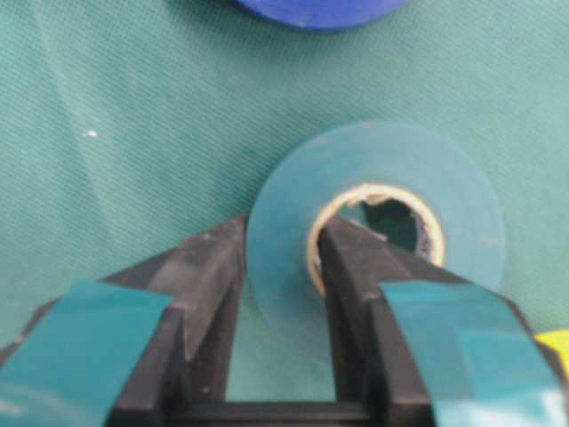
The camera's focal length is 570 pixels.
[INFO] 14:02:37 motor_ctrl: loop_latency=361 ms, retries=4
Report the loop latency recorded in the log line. 361 ms
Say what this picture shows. A close-up of a gripper's two fingers at a roll of tape lying on teal fabric.
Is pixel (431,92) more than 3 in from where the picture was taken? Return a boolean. true
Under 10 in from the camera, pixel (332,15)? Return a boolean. true
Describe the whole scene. A roll of tape with a pale cream core lies on a teal fabric surface, with two dark gripper fingers with teal pads reaching in from the bottom. A rounded blue object is partly visible at the top edge, and part of a yellow object shows at the right edge.
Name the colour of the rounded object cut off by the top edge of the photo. Blue
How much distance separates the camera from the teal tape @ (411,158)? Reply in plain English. The depth at the teal tape @ (411,158) is 5.8 in.
